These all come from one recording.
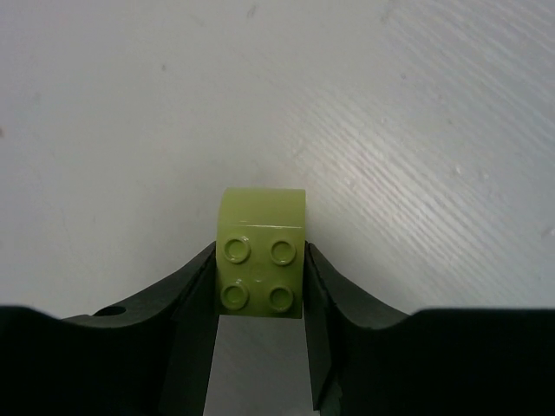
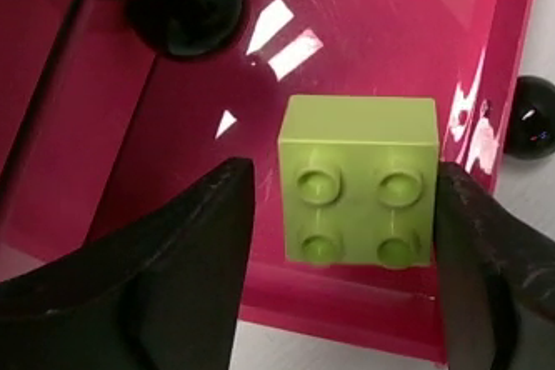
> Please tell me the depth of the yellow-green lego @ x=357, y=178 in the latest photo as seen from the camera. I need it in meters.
0.132 meters
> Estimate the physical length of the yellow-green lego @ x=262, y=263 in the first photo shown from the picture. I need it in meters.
0.047 meters
